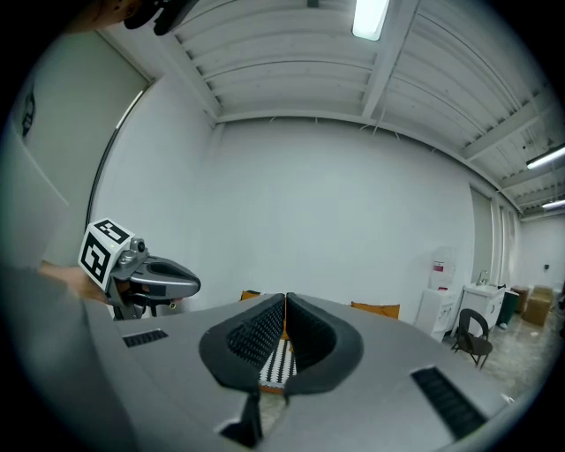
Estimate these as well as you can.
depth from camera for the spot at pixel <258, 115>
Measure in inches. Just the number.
57.6
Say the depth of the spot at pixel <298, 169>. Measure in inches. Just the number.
58.0
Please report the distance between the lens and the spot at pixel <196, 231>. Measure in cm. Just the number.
151.9
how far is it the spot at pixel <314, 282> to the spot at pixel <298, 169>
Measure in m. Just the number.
1.253
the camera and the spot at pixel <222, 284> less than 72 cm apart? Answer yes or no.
No.
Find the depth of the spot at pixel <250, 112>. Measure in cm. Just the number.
142.4
